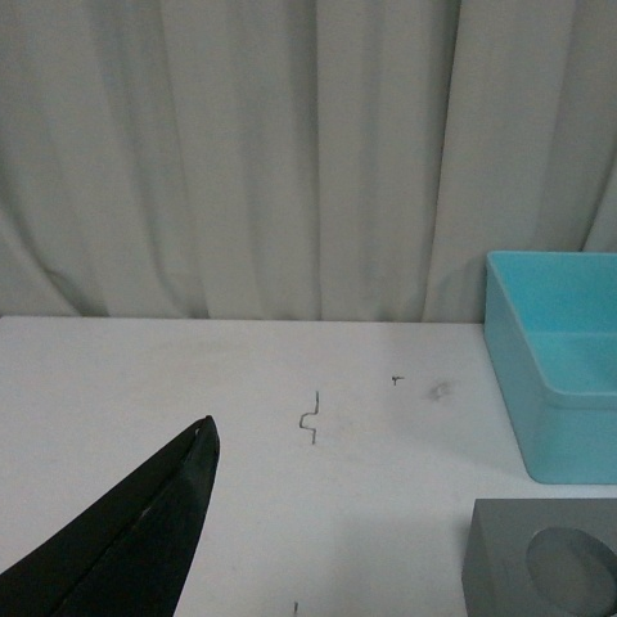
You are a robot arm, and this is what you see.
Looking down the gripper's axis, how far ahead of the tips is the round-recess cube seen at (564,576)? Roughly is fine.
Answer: 0.09 metres.
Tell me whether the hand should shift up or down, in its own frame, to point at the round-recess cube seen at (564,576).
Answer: Down.
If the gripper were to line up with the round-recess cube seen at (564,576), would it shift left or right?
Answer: Right.
